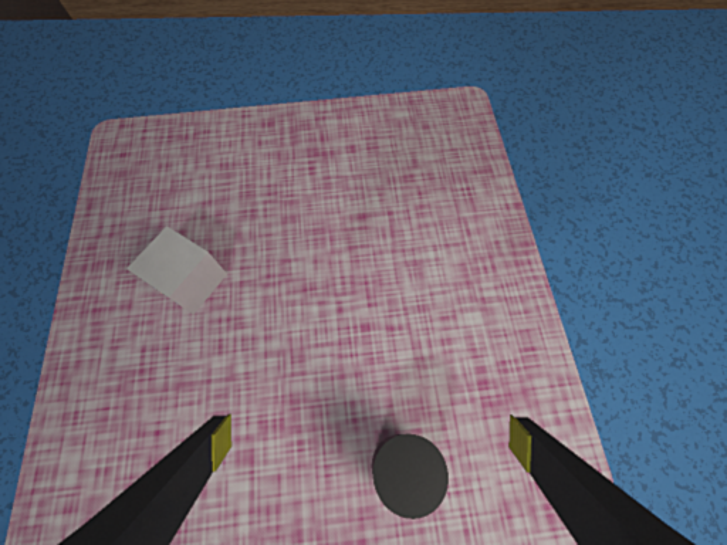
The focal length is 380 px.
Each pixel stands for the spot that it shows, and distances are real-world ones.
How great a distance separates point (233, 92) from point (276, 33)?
0.103m

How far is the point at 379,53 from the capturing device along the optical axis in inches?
17.33

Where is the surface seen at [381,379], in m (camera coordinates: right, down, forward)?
(0.014, 0.082, 0.296)

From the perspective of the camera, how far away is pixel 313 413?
287 mm

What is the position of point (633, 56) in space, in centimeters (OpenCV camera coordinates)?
(30.5, -24.4, 43.5)

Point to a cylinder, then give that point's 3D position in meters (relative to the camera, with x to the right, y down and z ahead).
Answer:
(409, 476), at (0.025, 0.110, 0.208)

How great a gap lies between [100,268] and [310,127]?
23.6cm

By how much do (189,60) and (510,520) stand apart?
53.6 cm

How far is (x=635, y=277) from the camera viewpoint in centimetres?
32.9

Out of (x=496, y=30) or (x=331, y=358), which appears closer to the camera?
(x=331, y=358)

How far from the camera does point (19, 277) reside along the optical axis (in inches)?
13.18

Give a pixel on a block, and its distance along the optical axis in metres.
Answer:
(178, 270), 0.287 metres

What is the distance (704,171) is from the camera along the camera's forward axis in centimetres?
37.2

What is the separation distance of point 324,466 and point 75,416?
0.623ft

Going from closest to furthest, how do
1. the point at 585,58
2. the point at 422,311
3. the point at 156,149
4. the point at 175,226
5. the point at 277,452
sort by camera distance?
the point at 277,452, the point at 422,311, the point at 175,226, the point at 156,149, the point at 585,58

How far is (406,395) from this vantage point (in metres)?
0.291

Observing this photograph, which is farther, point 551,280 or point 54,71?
point 54,71

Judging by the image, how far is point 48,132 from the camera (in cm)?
39.9

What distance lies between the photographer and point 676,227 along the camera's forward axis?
0.348m
